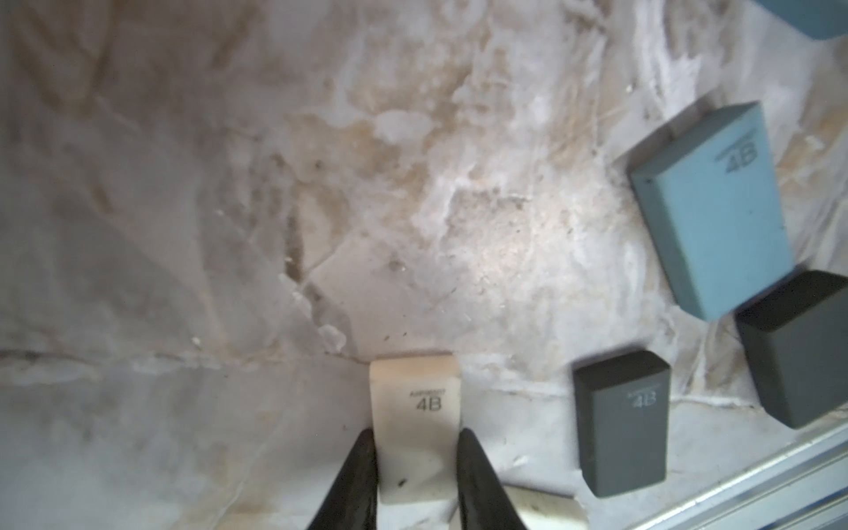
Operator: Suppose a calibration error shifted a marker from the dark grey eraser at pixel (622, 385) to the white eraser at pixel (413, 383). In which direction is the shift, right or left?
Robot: Left
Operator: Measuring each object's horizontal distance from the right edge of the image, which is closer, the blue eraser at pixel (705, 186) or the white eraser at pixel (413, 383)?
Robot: The blue eraser
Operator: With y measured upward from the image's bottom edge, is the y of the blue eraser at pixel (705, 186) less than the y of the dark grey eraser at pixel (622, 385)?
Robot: No
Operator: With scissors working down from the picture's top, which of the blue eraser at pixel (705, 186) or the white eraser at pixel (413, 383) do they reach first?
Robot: The blue eraser
